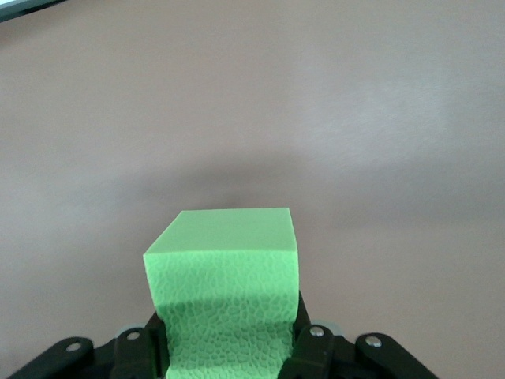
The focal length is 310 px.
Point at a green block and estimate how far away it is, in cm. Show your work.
Location: (222, 266)
Edge pixels: (152, 297), (297, 292)
Apparent size = √((297 - 152)² + (297 - 292)²) = 145 px
Real size ≈ 5.8 cm
Distance = focal length × real size / apparent size = 310 × 5.8 / 145 = 12.4 cm
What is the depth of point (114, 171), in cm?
34.0
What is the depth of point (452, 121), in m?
0.290
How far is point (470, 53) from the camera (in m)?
0.280
